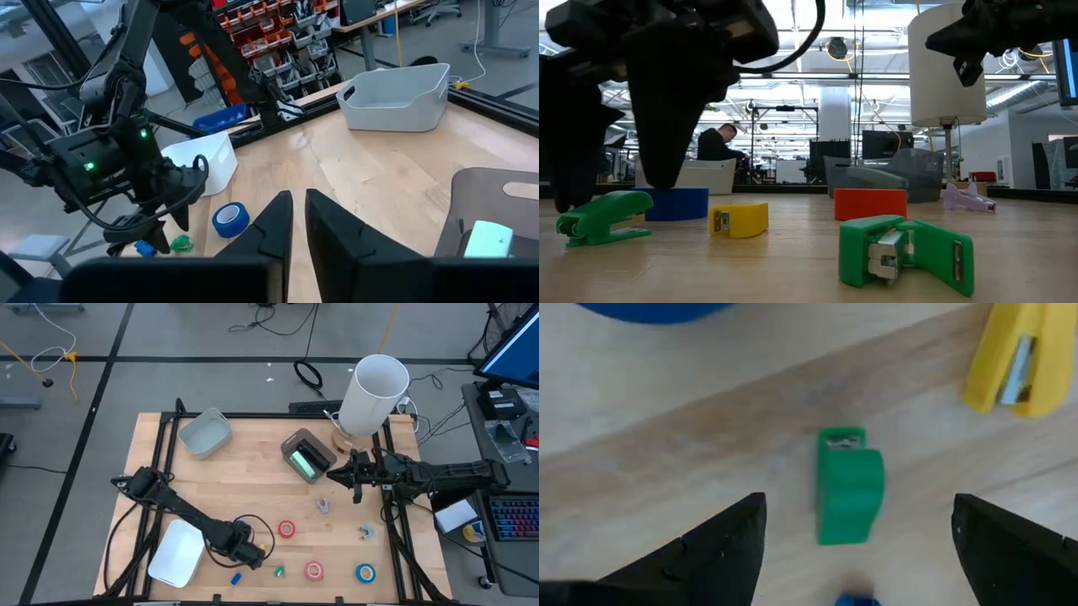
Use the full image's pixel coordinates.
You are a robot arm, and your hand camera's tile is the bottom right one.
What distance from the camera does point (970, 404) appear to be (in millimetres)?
113

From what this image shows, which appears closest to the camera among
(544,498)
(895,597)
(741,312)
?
(741,312)

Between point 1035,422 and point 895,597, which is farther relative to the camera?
point 895,597

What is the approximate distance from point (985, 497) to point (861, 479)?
0.198 ft

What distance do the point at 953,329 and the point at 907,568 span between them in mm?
95

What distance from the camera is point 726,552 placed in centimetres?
7.7

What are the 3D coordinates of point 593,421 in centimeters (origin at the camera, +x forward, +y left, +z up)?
(10.9, 6.4, 1.0)

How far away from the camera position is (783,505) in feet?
0.421

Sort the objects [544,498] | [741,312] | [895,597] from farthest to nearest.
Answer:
[895,597] > [544,498] > [741,312]

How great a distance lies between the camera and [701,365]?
0.104m

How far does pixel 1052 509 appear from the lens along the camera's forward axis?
141 millimetres

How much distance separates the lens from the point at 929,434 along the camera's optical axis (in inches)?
4.74

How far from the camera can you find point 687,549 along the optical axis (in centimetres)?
7.3

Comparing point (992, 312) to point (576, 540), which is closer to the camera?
point (992, 312)

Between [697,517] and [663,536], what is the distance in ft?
0.049

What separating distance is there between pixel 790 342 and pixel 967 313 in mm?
54

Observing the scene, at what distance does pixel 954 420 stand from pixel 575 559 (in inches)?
5.56

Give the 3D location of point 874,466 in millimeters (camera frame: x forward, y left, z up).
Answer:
(107, -20, -3)

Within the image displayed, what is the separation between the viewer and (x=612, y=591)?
0.043 metres

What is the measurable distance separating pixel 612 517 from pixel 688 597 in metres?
0.078

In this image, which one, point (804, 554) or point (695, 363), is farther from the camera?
point (804, 554)

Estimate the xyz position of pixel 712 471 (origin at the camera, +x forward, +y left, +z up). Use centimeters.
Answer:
(12.0, 3.2, -0.6)

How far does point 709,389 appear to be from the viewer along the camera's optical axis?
0.107 m
